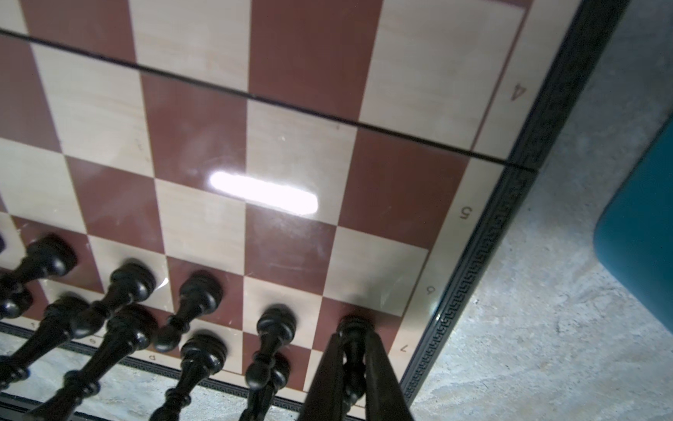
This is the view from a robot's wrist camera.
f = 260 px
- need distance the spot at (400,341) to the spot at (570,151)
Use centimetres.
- Approximately 8.7 cm.
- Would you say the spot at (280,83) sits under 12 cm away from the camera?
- yes
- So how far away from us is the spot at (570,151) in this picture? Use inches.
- 3.1 in from the camera.
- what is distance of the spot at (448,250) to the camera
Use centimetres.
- I'd estimate 8.3 cm.
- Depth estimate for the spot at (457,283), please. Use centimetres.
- Roughly 8.9 cm from the viewpoint.
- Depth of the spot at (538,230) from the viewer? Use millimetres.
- 92 mm from the camera.
